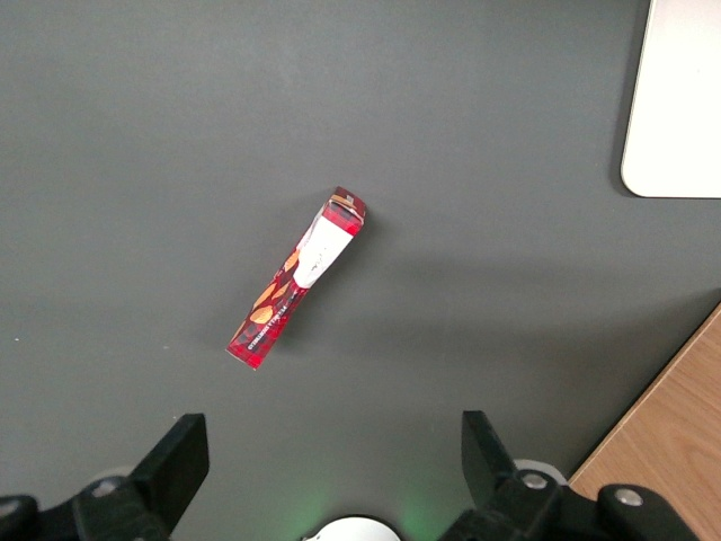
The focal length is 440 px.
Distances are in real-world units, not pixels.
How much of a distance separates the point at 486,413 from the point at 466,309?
0.162 meters

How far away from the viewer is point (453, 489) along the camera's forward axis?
0.661 m

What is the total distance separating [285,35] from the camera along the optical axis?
487 mm

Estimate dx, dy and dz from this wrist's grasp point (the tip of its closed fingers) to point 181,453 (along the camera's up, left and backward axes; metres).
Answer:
(0.000, 0.041, 0.036)

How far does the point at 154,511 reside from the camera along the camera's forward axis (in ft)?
0.372

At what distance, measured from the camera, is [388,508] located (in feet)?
2.223

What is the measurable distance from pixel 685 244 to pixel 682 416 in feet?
0.683

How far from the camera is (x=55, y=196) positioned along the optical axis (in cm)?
55.3

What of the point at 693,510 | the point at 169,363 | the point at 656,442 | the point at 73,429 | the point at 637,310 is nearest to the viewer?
the point at 693,510

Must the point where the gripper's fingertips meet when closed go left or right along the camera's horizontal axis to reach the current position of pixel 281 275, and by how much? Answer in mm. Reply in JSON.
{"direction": "left", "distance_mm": 90}

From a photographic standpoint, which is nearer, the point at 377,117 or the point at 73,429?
the point at 377,117

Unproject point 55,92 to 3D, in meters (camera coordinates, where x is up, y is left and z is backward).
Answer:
(0.218, 0.366, -0.516)

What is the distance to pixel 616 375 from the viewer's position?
594mm

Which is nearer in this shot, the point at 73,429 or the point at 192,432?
the point at 192,432

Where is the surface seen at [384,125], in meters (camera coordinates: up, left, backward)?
(0.176, -0.024, -0.511)

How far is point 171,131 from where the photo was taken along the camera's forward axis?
1.716ft

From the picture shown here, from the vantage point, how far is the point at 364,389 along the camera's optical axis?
61.6cm

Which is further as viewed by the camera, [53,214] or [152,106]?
[53,214]

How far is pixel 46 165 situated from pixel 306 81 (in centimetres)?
34.3

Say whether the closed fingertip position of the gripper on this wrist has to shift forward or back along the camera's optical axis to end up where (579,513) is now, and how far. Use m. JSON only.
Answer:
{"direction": "back", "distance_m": 0.065}

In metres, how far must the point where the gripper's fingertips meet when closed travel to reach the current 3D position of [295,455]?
0.545

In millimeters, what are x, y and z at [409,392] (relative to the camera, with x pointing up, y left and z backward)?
(-164, -64, -615)

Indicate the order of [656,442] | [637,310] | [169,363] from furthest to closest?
[169,363] → [637,310] → [656,442]

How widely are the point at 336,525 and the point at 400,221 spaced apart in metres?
0.474

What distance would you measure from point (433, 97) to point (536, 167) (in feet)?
0.486

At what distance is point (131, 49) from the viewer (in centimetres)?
49.8

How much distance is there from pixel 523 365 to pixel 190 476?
1.762 feet
